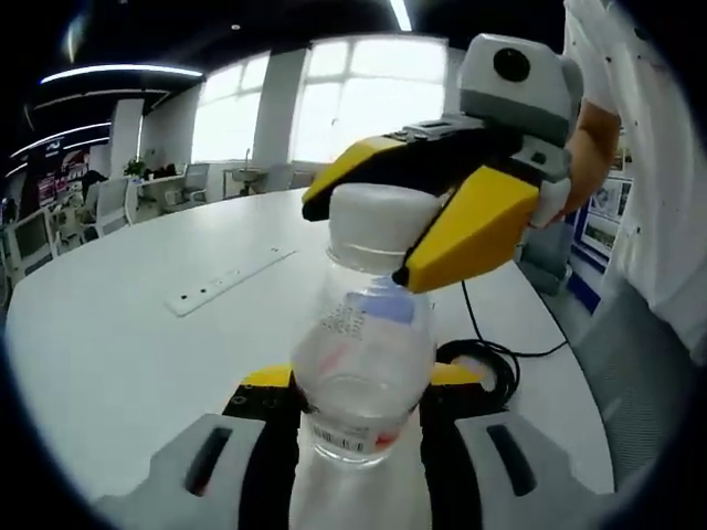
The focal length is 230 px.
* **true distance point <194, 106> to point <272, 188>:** 3.6 m
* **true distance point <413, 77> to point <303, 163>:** 1.7 m
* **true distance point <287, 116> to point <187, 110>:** 2.7 m
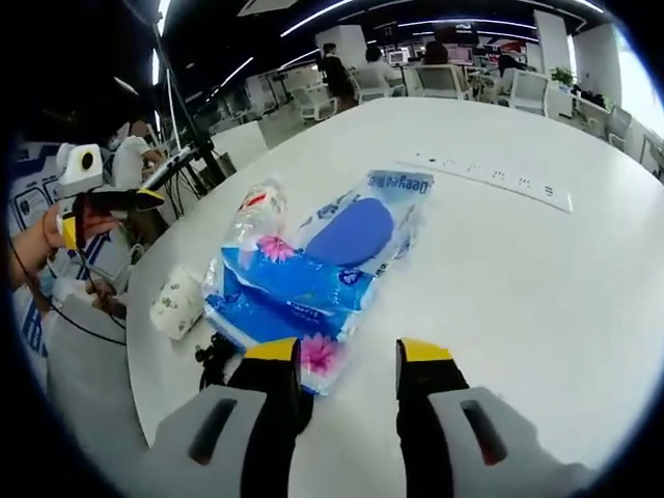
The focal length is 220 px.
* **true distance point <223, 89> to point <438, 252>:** 5.8 m
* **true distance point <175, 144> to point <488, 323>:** 0.7 m
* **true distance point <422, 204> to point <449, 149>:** 0.2 m
